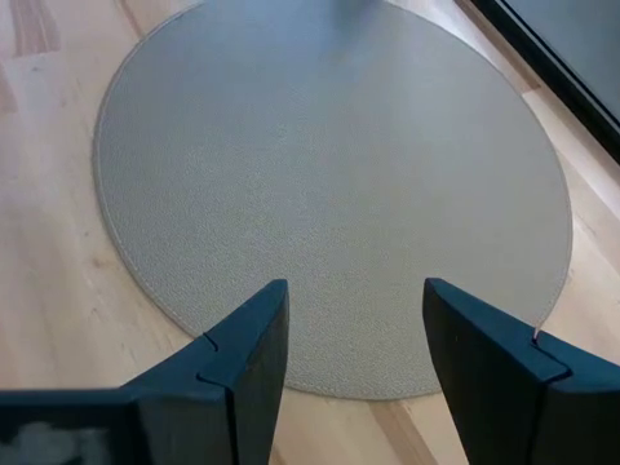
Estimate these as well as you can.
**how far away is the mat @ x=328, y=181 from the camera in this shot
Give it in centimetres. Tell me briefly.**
The mat @ x=328, y=181 is at a depth of 30.9 cm.

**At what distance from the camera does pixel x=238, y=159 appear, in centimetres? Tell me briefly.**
From where the picture was taken, pixel x=238, y=159 is about 30.3 cm away.

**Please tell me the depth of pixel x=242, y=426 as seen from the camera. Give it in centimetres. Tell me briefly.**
The distance between the lens and pixel x=242, y=426 is 6.4 cm.

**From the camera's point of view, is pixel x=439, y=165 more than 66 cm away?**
No

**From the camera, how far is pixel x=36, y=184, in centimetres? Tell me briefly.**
From the lens, pixel x=36, y=184 is about 26.7 cm away.

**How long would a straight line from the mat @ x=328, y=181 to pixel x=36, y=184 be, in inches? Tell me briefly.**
The 3D distance between the mat @ x=328, y=181 and pixel x=36, y=184 comes to 7.5 in.

